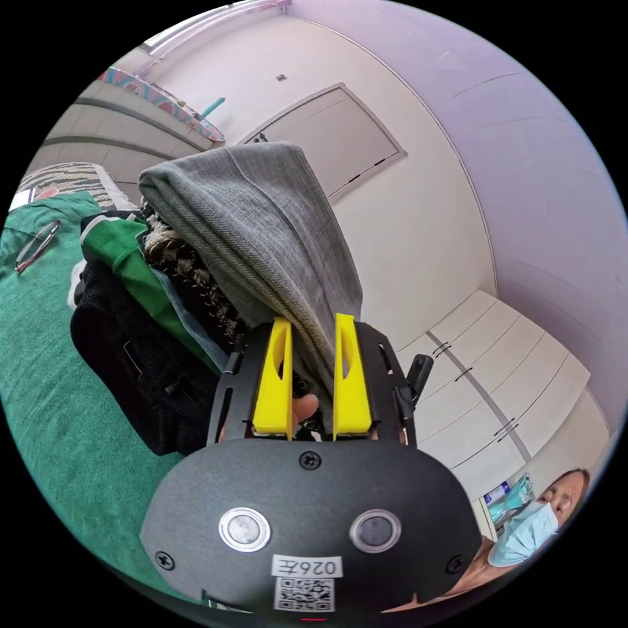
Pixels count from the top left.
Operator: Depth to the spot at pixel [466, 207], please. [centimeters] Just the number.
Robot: 161.0
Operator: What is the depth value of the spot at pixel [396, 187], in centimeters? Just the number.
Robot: 158.1
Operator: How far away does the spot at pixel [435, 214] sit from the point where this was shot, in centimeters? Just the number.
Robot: 172.3
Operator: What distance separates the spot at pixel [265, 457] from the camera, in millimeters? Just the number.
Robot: 46
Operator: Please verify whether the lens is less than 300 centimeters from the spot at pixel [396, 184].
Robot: Yes.
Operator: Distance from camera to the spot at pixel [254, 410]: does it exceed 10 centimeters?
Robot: No.
